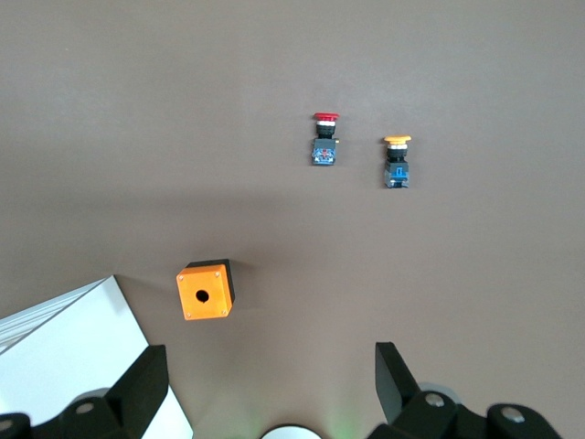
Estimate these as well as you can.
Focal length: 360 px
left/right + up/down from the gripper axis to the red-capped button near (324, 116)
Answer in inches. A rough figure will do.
Right by 2 inches and up by 7 inches
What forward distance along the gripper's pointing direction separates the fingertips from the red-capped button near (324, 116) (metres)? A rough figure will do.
Approximately 0.38 metres
